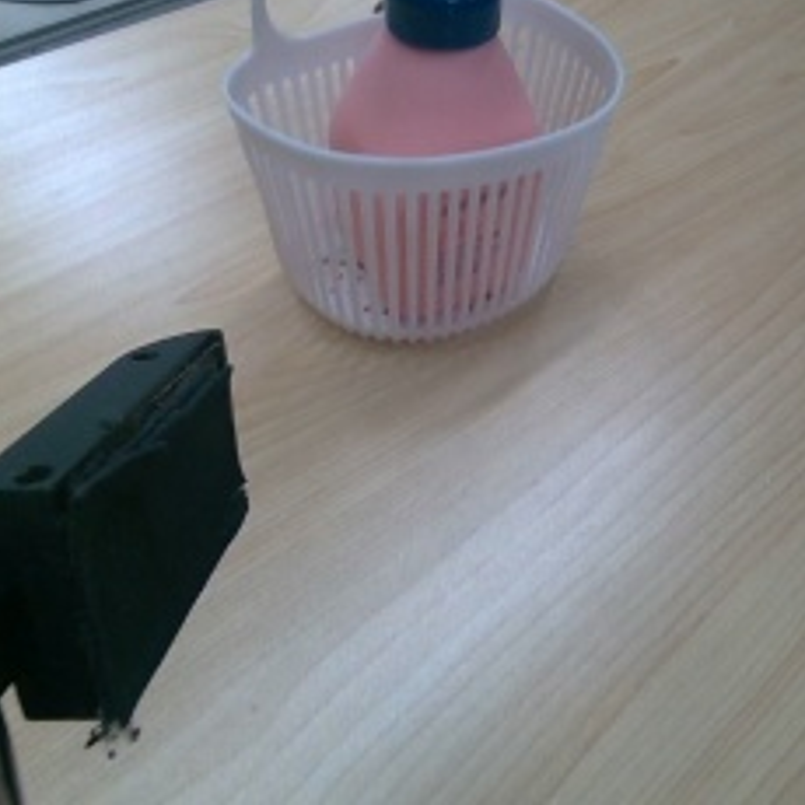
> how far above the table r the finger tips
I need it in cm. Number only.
16
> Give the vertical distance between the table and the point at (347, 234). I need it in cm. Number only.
6
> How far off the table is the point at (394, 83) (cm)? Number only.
10
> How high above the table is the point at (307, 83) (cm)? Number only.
8
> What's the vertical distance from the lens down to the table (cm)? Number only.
25
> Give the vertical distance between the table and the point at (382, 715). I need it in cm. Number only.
0
